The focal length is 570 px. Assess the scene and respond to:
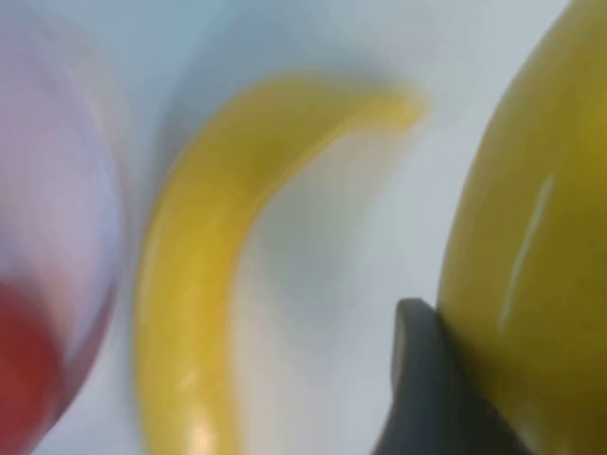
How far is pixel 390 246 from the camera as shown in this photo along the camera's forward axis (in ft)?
0.729

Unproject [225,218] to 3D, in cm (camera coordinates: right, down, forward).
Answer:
(-2.6, -0.7, 19.6)

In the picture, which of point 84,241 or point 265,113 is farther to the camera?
point 84,241

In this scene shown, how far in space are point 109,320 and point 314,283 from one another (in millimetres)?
86

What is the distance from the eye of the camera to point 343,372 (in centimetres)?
23.0

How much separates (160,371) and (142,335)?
1.4 cm

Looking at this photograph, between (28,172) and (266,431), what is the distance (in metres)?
0.144

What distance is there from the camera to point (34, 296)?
243 millimetres

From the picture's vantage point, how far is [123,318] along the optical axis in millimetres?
233

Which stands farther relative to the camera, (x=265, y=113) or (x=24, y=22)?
(x=24, y=22)

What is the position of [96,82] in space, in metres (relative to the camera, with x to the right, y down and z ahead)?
(-0.082, -0.063, 0.232)

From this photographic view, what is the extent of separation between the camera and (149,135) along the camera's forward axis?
0.759ft

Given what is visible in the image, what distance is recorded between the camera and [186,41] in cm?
22.4

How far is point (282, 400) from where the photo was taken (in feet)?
0.770

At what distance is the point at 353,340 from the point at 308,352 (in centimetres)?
1.9

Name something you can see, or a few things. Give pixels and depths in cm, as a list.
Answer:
- desk banana (204, 283): 19.9 cm

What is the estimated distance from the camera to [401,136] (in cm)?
21.7
